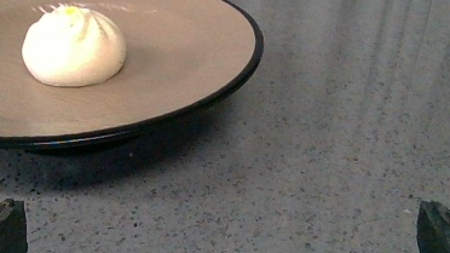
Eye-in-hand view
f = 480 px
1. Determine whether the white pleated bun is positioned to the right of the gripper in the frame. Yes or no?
No
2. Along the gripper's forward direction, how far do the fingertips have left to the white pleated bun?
16.3 cm
